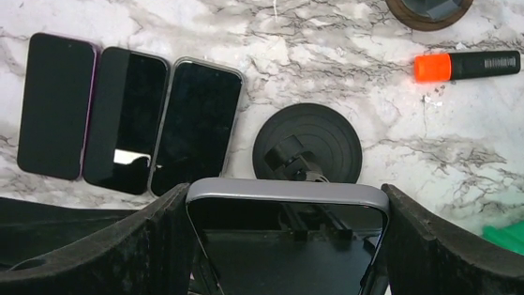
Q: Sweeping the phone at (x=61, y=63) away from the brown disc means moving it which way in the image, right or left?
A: Left
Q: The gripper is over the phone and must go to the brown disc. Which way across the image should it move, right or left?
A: Right
